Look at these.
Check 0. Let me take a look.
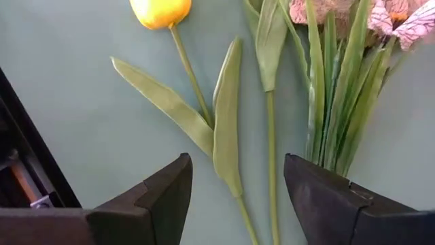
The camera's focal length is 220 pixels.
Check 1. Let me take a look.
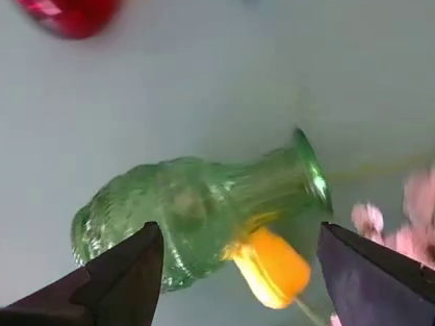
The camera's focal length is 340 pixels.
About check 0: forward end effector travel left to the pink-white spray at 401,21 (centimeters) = 3.2
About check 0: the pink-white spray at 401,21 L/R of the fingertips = right
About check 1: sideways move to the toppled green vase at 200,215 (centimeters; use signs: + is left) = 1.6
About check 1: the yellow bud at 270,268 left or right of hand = right
